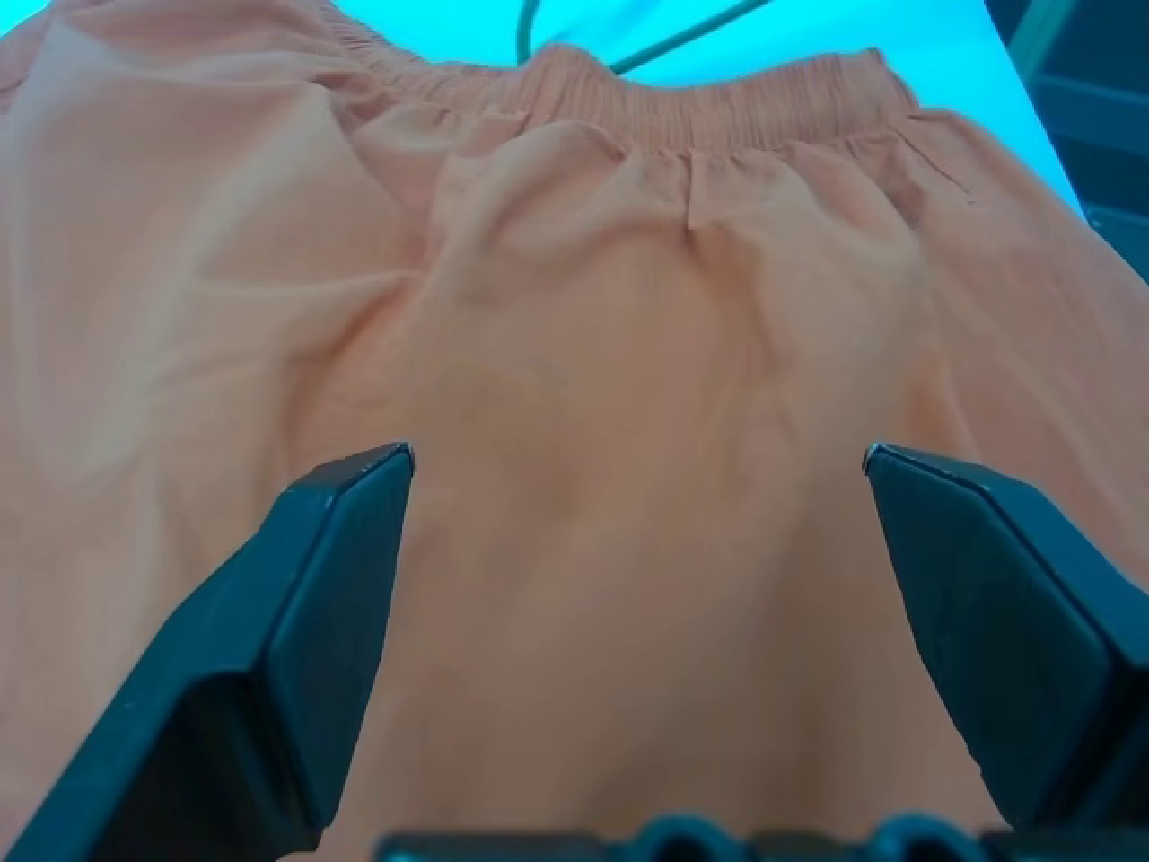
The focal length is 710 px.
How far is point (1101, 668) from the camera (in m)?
0.06
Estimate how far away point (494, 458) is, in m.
0.16
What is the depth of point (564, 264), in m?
0.18
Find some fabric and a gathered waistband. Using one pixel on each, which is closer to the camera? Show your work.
Fabric: pixel (640, 315), depth ≈ 17.6 cm
Gathered waistband: pixel (828, 97), depth ≈ 22.4 cm
Depths: 17.6 < 22.4
Closer to the camera: fabric
